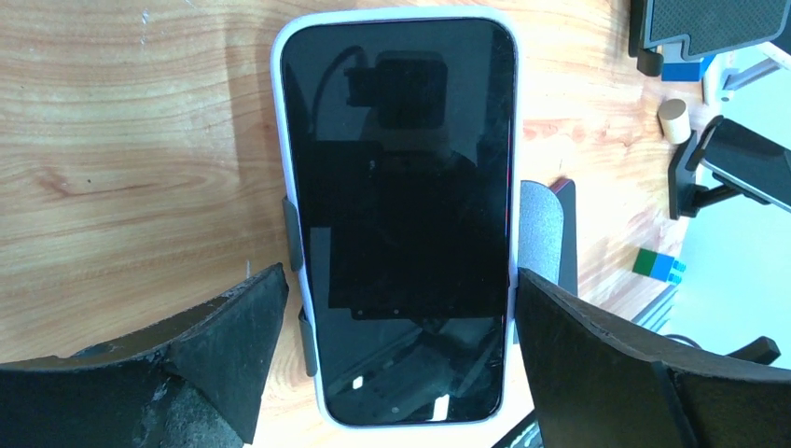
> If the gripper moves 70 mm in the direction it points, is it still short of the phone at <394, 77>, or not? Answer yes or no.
no
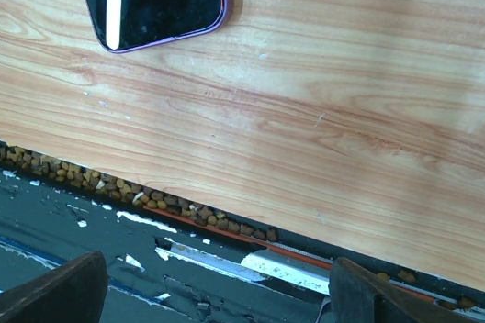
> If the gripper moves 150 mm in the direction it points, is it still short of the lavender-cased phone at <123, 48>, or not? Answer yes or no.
no
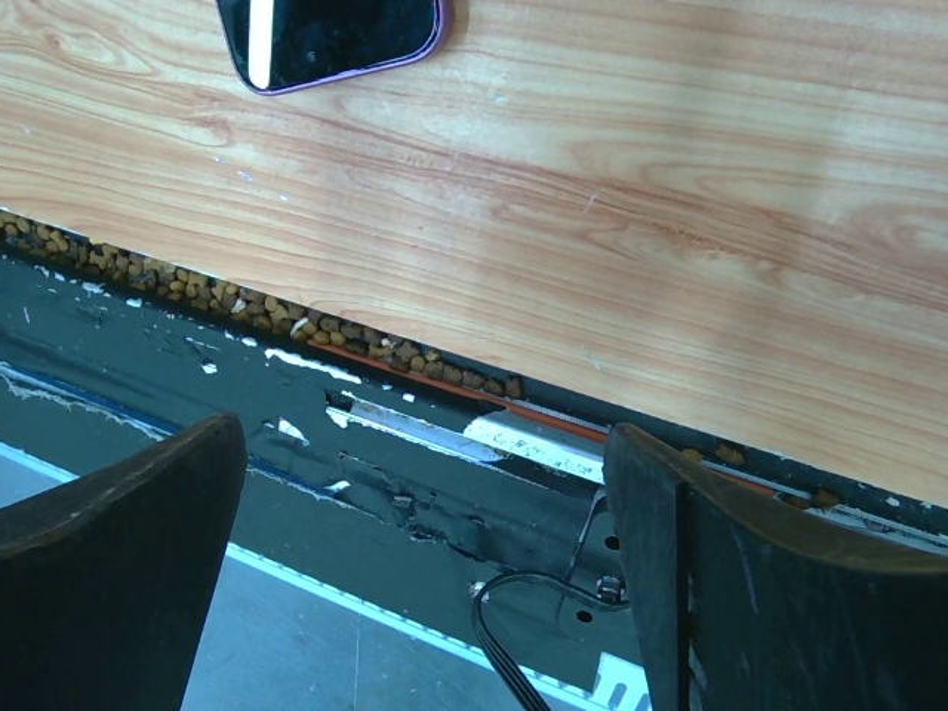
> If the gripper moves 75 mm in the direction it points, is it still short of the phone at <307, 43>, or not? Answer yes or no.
yes
